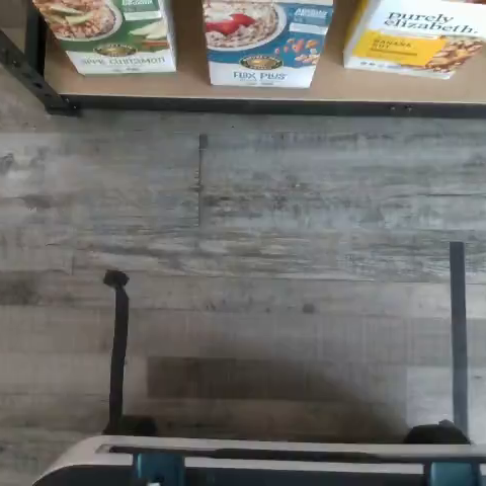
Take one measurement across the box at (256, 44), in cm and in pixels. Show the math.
True size: about 12.3 cm
Opposite edges: (207, 44), (323, 44)
Size in pixels = 323 - 207 = 116 px
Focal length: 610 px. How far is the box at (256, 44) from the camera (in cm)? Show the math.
Distance from the camera = focal length * true size / size in pixels = 610 * 12.3 / 116 = 64.7 cm
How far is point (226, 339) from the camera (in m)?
0.848
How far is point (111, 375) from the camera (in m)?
0.858
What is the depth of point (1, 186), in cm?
88.1
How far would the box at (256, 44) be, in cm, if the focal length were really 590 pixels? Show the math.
Distance from the camera = focal length * true size / size in pixels = 590 * 12.3 / 116 = 62.6 cm
